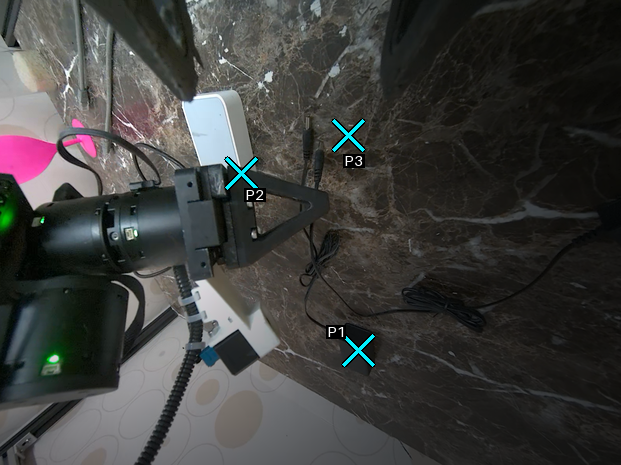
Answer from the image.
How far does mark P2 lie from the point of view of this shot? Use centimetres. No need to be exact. 18 centimeters
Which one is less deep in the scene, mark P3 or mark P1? mark P3
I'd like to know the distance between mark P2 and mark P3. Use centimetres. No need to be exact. 9 centimeters
